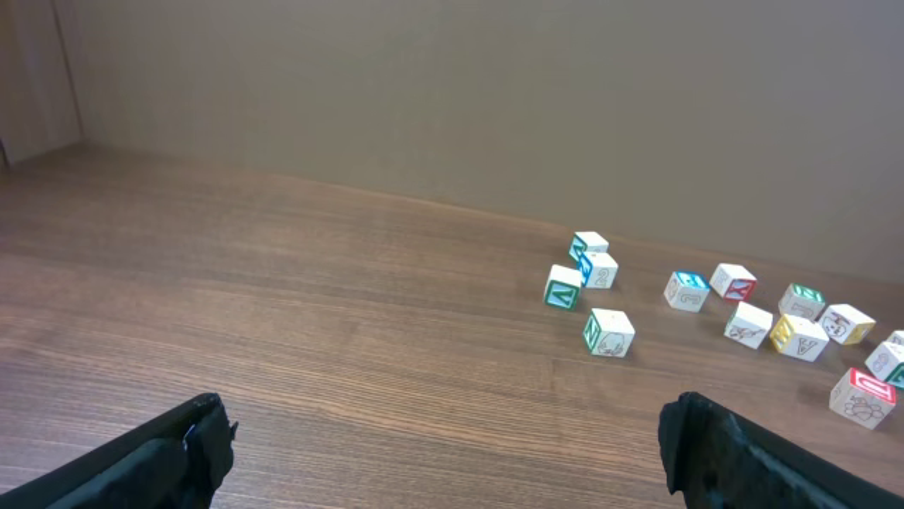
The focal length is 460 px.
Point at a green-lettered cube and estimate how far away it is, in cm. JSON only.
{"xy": [562, 282], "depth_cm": 43.6}
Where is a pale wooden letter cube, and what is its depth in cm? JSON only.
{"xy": [749, 325], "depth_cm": 43.4}
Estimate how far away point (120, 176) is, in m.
0.546
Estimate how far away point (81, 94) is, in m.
0.593
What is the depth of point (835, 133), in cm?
54.1
